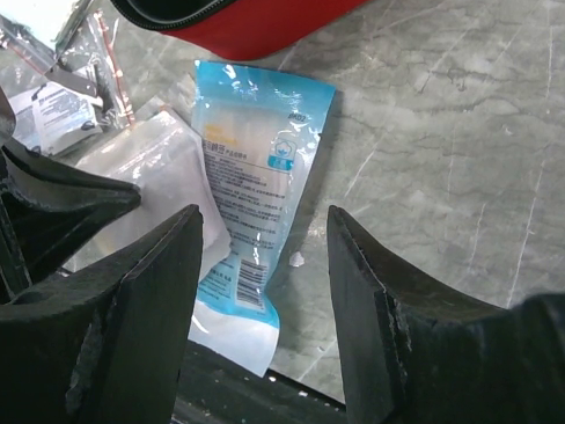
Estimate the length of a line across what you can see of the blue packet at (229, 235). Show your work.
True span ≈ 17.3 cm
Edge pixels: (204, 344), (267, 71)
Apparent span = √((267 - 204)² + (344 - 71)²) = 280 px
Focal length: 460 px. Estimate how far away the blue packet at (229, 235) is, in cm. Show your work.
Depth = focal length · true span / apparent span = 460 · 17.3 / 280 = 28.4 cm
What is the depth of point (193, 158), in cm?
29.6
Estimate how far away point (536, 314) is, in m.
0.03
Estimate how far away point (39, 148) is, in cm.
33.2
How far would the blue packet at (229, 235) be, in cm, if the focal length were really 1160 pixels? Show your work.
Depth = focal length · true span / apparent span = 1160 · 17.3 / 280 = 71.7 cm
